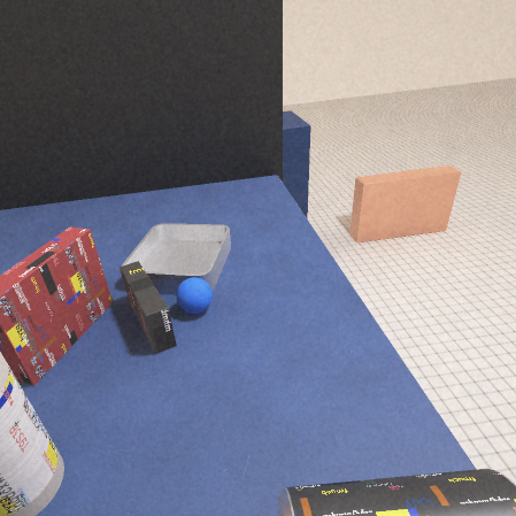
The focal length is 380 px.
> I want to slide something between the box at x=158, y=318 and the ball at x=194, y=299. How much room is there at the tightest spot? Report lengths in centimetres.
2.1
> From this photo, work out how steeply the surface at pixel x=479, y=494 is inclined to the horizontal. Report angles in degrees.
16
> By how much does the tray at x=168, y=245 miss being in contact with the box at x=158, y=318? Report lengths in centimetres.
0.7
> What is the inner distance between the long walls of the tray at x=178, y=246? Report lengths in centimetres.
10.7
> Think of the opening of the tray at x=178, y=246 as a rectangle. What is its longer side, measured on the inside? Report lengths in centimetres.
12.0
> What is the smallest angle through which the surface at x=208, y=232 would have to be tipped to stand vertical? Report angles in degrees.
0
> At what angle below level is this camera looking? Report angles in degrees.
32
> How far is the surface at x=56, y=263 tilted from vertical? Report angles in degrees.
1
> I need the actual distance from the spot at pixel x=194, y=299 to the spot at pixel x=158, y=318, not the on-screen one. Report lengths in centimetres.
5.5
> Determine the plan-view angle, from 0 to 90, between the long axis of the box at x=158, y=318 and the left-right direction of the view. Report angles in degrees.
59
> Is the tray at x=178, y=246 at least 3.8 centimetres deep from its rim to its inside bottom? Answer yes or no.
no
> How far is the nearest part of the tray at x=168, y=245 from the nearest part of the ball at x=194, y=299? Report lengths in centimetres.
0.6
